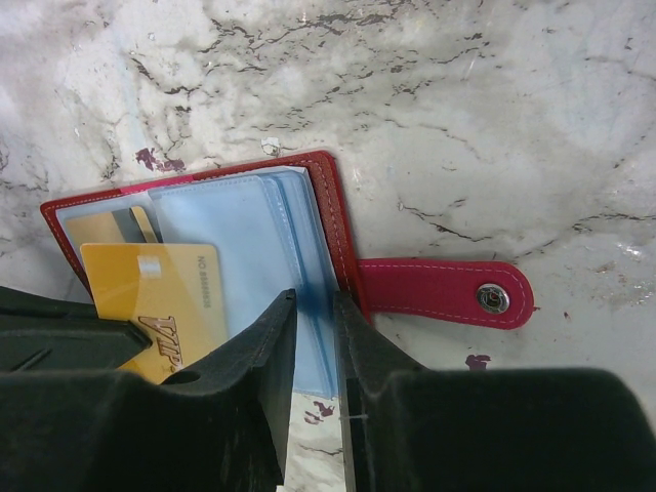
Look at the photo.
Operator: What's the range from the camera to the tan card at (154, 302)? Roughly is fine. Tell me briefly.
Robot: That's 17 centimeters.
Operator: Tell me if the point at (321, 384) is farther away than the point at (531, 188).
Robot: yes
Operator: Which is farther from the spot the photo was taken from, the point at (322, 428) or the point at (418, 444)? Tell me briefly.
Robot: the point at (322, 428)
Operator: Taking 25 centimeters as the threshold, is the point at (362, 117) beyond it from the camera?
Robot: no
Operator: depth of the point at (630, 284)
Roughly is fine. Tell me briefly.
Robot: About 11 centimeters.
Operator: Checking: how far is the point at (511, 100) from my camera right now? Roughly is fine. Tell me briefly.
Robot: 10 centimeters from the camera.
Operator: What is the Euclidean distance between the point at (630, 284) and the tan card at (154, 302)? Roughly is fine. Tell me briefly.
Robot: Somewhere around 17 centimeters.
